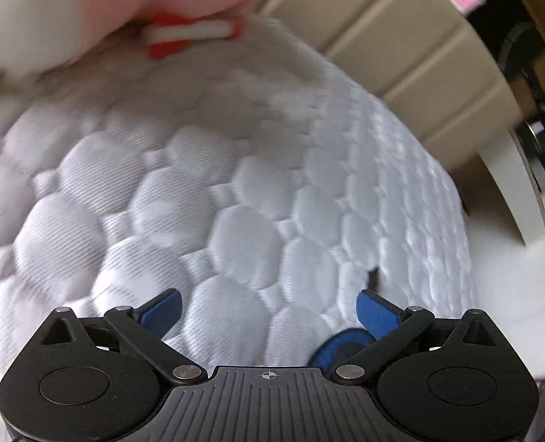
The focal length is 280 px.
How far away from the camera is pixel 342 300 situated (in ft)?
0.906

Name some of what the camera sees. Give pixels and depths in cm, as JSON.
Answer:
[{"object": "pink plush", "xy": [119, 13], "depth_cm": 17.9}]

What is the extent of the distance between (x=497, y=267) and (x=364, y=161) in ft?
4.623

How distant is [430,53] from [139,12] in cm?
61.7

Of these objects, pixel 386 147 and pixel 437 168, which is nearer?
pixel 386 147

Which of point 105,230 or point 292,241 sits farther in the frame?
point 292,241

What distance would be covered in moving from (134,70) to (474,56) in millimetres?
726

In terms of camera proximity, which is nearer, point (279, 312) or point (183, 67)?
point (279, 312)

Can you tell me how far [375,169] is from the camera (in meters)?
0.429

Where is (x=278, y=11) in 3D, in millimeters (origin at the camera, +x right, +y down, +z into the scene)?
(15, -473, 496)

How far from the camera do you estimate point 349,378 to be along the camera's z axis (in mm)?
56

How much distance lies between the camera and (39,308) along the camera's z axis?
4.98 inches

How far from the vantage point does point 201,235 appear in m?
0.222

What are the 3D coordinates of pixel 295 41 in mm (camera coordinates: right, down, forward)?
(49, -373, 489)

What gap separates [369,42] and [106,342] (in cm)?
69.4

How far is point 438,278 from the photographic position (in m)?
0.419

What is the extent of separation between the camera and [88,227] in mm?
169

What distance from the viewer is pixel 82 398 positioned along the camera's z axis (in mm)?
39
